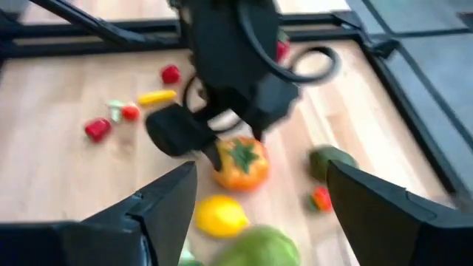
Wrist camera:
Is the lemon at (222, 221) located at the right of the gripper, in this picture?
Nope
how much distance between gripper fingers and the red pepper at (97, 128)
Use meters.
0.332
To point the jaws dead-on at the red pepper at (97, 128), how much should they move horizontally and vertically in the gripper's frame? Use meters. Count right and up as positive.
-0.219, -0.063
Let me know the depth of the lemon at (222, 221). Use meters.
0.289
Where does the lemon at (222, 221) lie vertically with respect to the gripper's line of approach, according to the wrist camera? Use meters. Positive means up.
-0.145
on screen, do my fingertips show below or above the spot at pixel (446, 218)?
Above
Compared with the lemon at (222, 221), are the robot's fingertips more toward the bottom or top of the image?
Top
